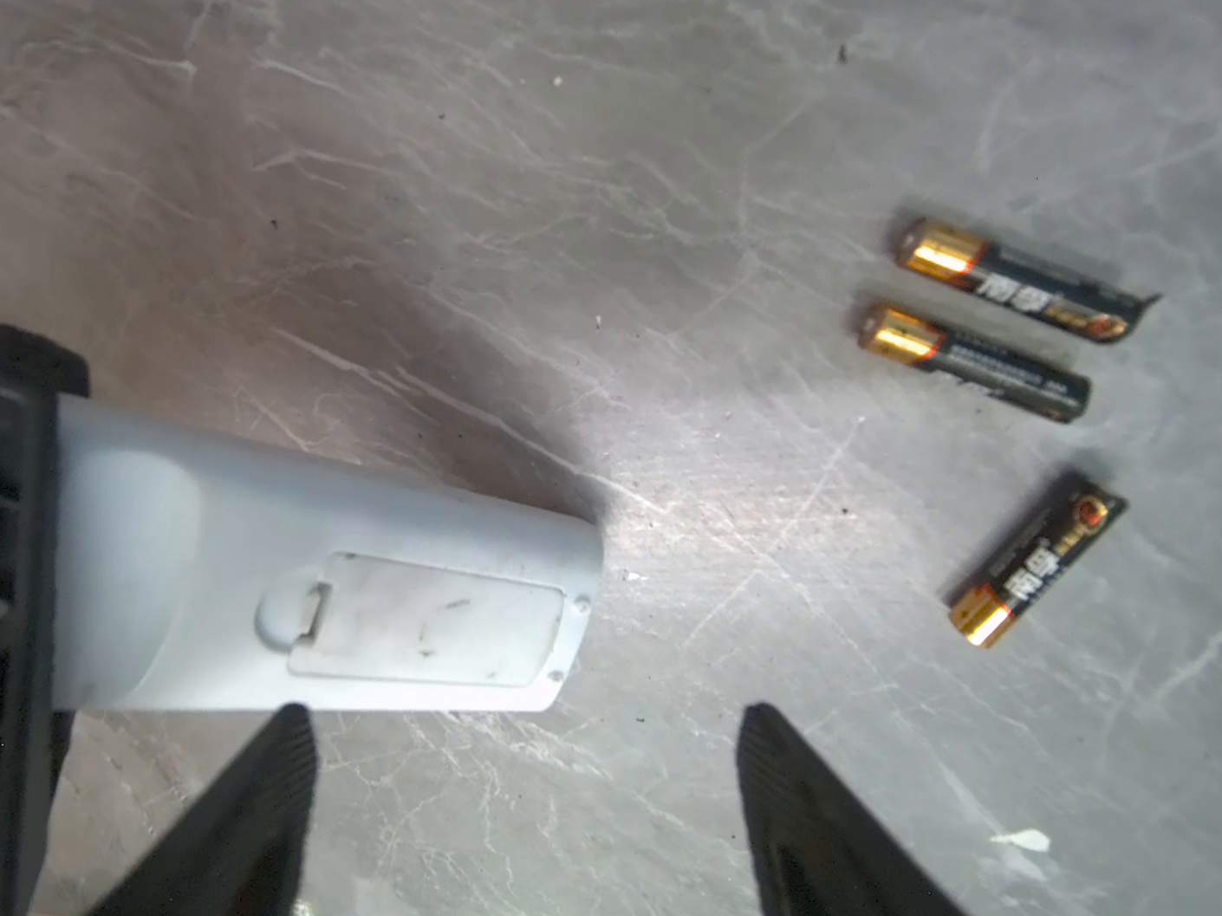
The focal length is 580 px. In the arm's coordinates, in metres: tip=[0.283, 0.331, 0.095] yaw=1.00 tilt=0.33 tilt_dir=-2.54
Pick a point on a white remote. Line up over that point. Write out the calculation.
White remote: at (282, 564)
Where the gripper would land: (611, 504)
Offset right in the picture ~ -0.051 m
Offset up in the picture ~ 0.016 m, after correcting for the viewing angle (in raw pixels, the point is below the landing spot)
Picture right, in the arm's axes = (cos(yaw), sin(yaw)) = (cos(1.00), sin(1.00)) = (0.540, 0.841)
Picture up, in the arm's axes = (-sin(yaw), cos(yaw)) = (-0.841, 0.540)
Move = offset right * picture right + offset up * picture up = -0.051 * (0.540, 0.841) + 0.016 * (-0.841, 0.540) = (-0.041, -0.034) m
Target = tip + move = (0.283, 0.331) + (-0.041, -0.034) = (0.242, 0.297) m
Distance to move = sqrt((-0.041)**2 + (-0.034)**2) = 0.053 m
Lined up before moving (within 0.02 m)? 0.053 >= 0.02, so no
